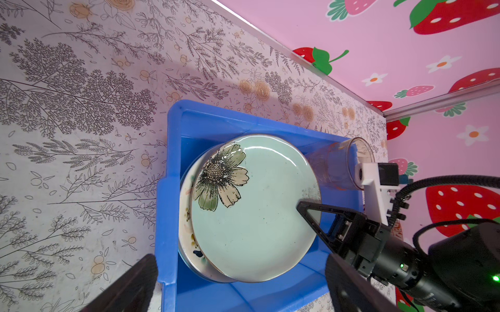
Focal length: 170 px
Operator: Could the gripper sweep through the whole left half of the photo and hit the part of the blue plastic bin seen at (165, 195)?
Robot: yes
Operator: Which half of the picture would contain the part of the blue plastic bin seen at (165, 195), left or right, after a flip that keeps the left and right edges where they are?
Robot: left
